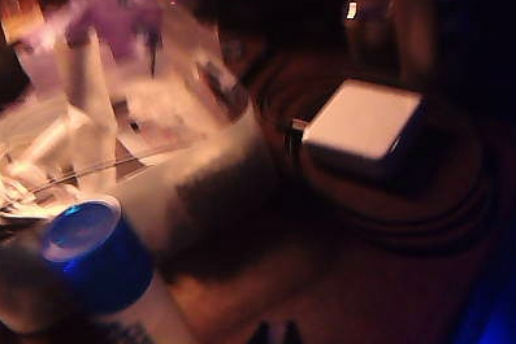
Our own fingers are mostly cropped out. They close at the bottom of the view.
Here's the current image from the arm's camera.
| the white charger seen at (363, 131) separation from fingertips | 377mm |
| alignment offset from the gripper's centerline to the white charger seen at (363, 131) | 28mm to the right; 184mm down |
